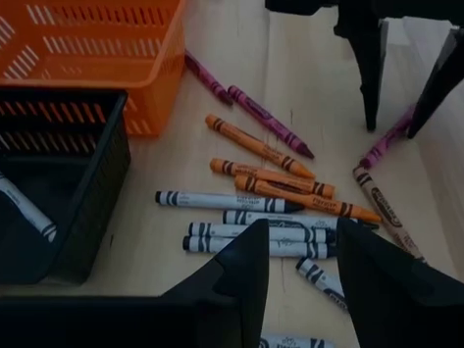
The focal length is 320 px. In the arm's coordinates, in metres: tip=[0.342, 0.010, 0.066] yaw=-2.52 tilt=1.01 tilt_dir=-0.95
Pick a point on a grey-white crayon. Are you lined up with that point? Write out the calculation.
Grey-white crayon: pixel (196, 244)
Where the gripper would land if lowered vertically: (291, 298)
Offset right in the image ≈ -0.052 m
Offset up in the image ≈ 0.026 m
Image right, in the arm's axes = (cos(yaw), sin(yaw)) = (cos(-2.52), sin(-2.52)) = (-0.813, -0.582)
Image up, in the arm's axes = (-sin(yaw), cos(yaw)) = (0.582, -0.813)
Move = offset right × image right + offset up × image up = -0.052 × (-0.813, -0.582) + 0.026 × (0.582, -0.813) = (0.057, 0.009) m
New position = tip + move = (0.342, 0.010) + (0.057, 0.009) = (0.399, 0.019) m
Length of the move = √(0.057² + 0.009²) = 0.058 m
Lined up (within 0.02 m)? 0.058 ≥ 0.02, so no
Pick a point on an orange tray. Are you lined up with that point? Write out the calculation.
Orange tray: pixel (50, 43)
Where the gripper would land if lowered vertically: (291, 298)
Offset right in the image ≈ -0.204 m
Offset up in the image ≈ 0.204 m
Image right, in the arm's axes = (cos(yaw), sin(yaw)) = (cos(-2.52), sin(-2.52)) = (-0.813, -0.582)
Image up, in the arm's axes = (-sin(yaw), cos(yaw)) = (0.582, -0.813)
Move = offset right × image right + offset up × image up = -0.204 × (-0.813, -0.582) + 0.204 × (0.582, -0.813) = (0.285, -0.047) m
New position = tip + move = (0.342, 0.010) + (0.285, -0.047) = (0.627, -0.037) m
Length of the move = √(0.285² + (-0.047)²) = 0.289 m
Lined up (within 0.02 m)? 0.289 ≥ 0.02, so no
